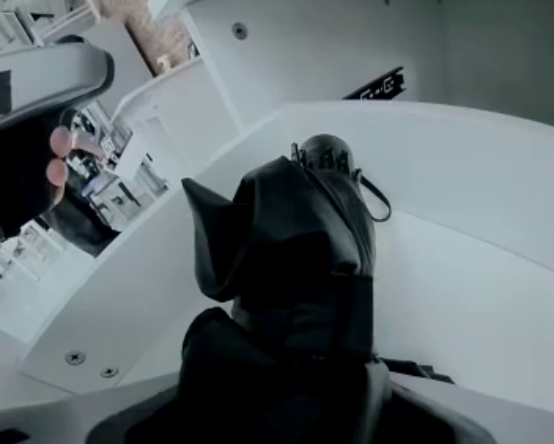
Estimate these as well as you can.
umbrella visible? Write 1 for yes and 0 for no.

1

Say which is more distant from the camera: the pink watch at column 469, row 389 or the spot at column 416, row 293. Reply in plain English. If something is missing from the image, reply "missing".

missing

